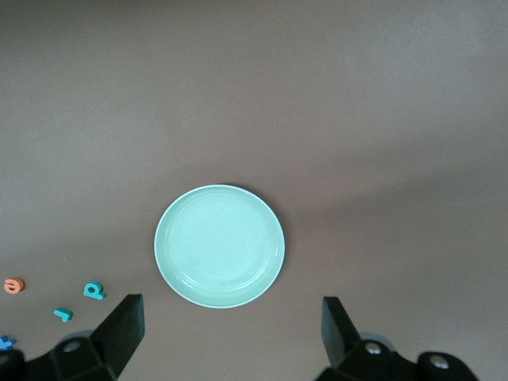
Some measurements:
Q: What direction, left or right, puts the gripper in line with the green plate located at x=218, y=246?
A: left
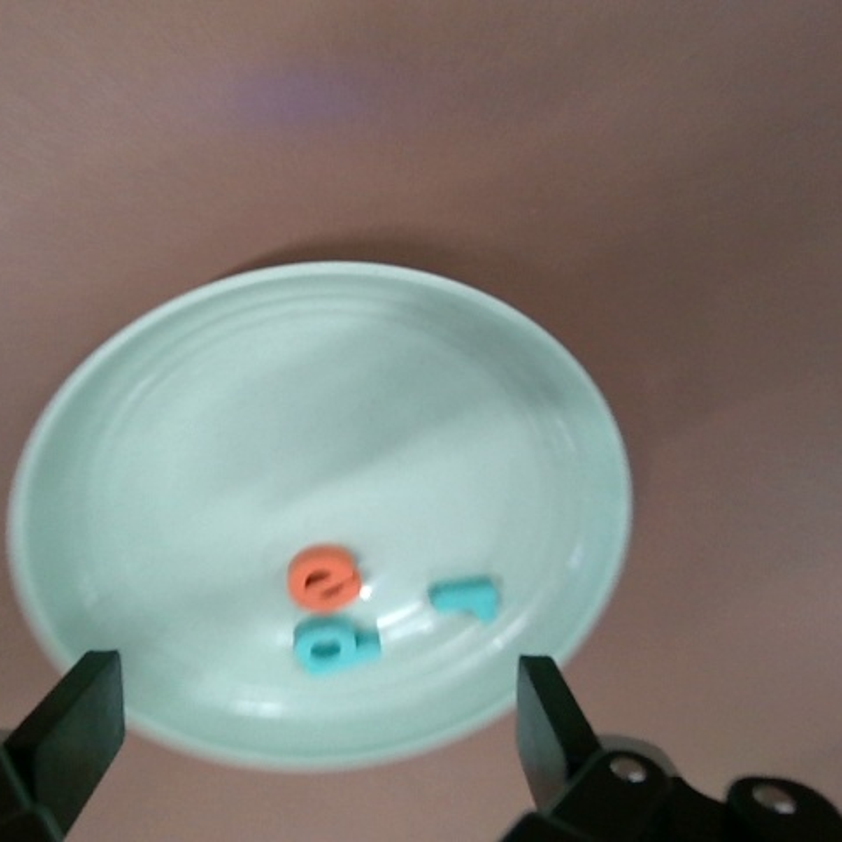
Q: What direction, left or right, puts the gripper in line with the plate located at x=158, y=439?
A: left
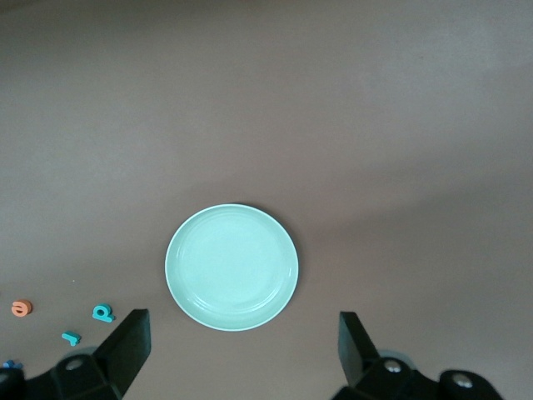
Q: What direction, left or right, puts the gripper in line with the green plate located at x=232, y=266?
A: left
